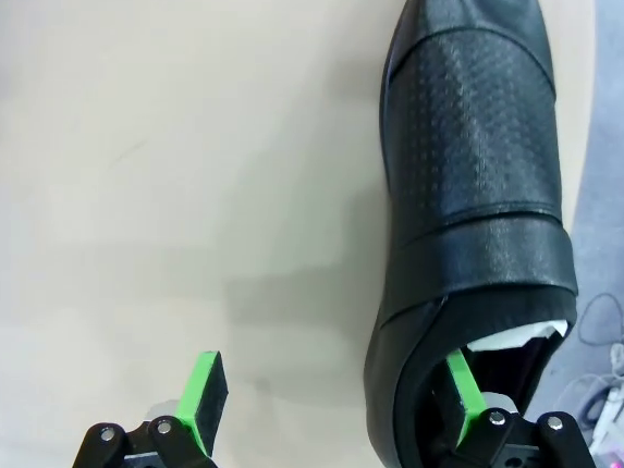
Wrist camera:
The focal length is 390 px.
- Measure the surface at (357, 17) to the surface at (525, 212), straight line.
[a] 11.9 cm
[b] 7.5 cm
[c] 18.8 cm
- [a]
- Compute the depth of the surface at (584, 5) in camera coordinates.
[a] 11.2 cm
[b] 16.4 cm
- [b]
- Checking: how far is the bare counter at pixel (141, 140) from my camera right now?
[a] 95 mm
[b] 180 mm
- [b]
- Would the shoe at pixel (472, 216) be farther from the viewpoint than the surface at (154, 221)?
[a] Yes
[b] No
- [b]
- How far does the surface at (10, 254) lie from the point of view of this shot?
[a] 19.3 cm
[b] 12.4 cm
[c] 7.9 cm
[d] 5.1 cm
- [a]
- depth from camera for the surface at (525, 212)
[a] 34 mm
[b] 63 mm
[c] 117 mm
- [c]
